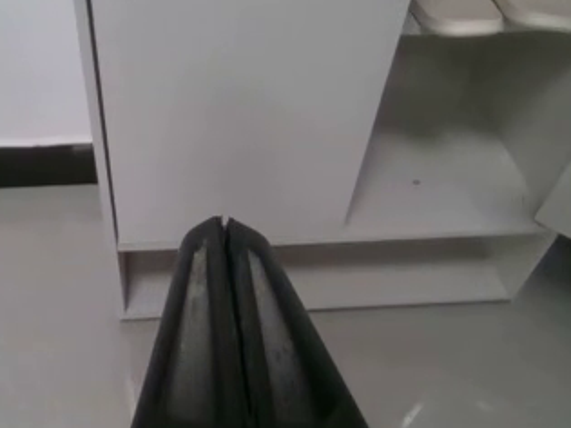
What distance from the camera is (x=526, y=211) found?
25.73 inches

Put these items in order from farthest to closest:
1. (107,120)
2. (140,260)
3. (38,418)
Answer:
(140,260), (38,418), (107,120)

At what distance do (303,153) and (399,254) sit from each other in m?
0.29

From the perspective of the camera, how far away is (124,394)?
592 mm

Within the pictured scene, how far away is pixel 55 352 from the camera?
1.998 ft

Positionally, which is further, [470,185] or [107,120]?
[470,185]

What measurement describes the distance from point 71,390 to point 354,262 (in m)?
0.37

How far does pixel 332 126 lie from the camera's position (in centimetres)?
50.8

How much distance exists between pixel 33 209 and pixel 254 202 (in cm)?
35.4

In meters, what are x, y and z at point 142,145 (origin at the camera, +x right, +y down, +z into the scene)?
(-0.118, -0.056, 0.478)

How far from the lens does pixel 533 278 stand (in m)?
0.80

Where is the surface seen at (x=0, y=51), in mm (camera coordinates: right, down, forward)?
(-323, -187, 641)

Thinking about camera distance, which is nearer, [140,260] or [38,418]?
[38,418]

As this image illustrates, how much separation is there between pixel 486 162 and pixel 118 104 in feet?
1.41

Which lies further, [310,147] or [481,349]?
[481,349]

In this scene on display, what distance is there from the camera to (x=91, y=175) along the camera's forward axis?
772 millimetres

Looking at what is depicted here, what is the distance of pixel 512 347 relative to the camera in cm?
72.2

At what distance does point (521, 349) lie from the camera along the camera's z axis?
2.368ft

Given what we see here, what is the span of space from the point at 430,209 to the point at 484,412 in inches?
8.82

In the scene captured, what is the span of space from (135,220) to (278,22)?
0.715ft

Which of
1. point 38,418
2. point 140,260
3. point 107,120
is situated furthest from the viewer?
point 140,260

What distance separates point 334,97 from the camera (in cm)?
48.8

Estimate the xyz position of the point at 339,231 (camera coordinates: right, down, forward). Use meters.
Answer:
(0.050, 0.018, 0.607)
